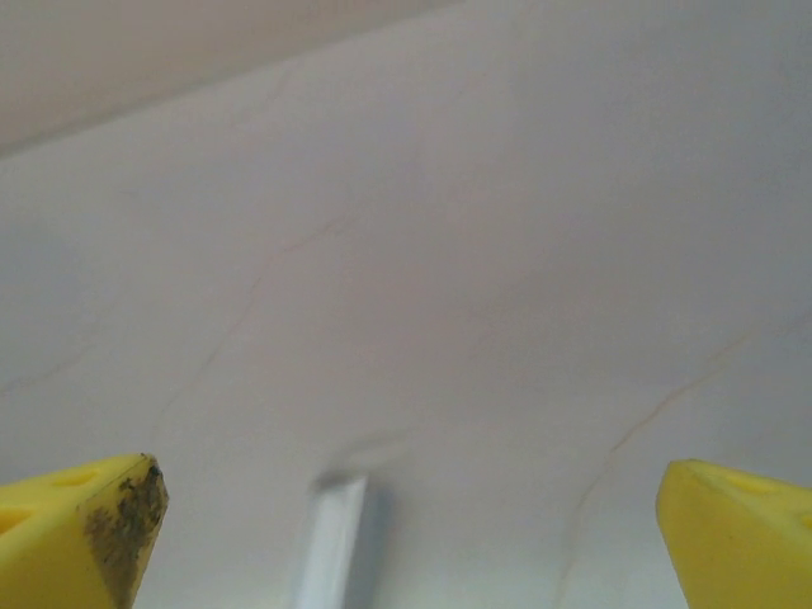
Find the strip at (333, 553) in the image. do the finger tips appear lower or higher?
higher
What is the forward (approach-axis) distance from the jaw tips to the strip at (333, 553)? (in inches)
4.2
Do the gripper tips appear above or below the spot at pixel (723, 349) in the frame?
below
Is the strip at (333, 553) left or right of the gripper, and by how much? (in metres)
left 0.040
